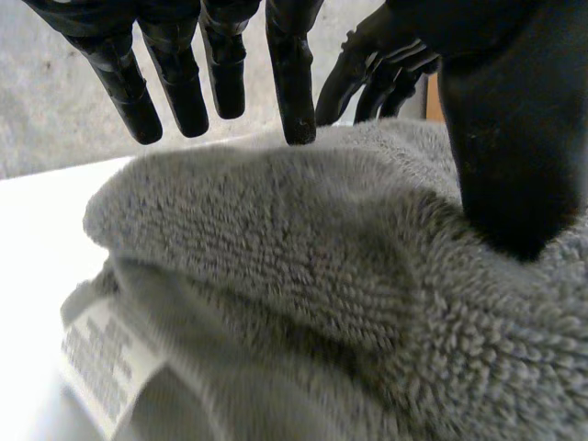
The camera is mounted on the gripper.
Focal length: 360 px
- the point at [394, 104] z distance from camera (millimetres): 239
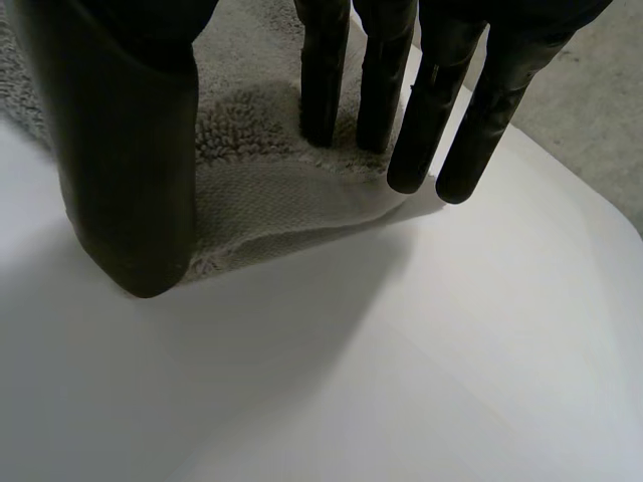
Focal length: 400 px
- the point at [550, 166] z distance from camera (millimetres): 538
